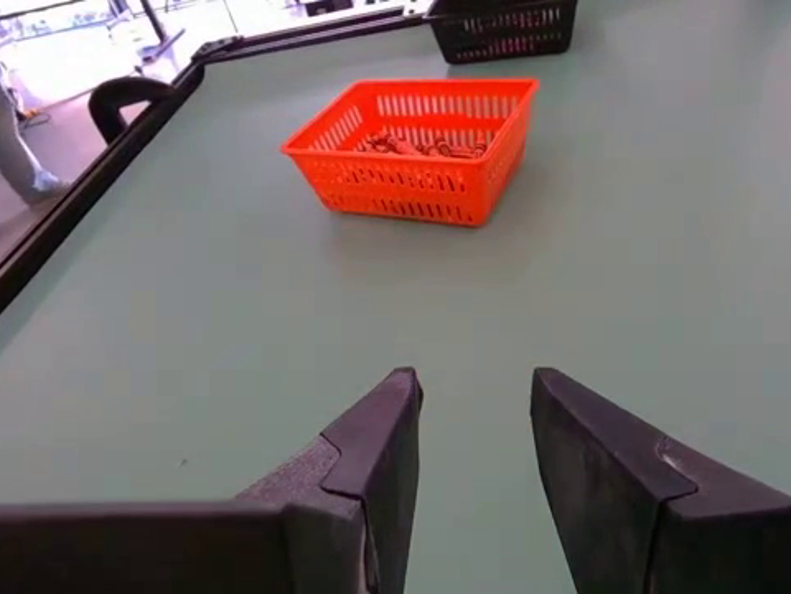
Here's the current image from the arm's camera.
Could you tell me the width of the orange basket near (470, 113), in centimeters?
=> 16.6cm
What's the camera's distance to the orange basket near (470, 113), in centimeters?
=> 40.0cm
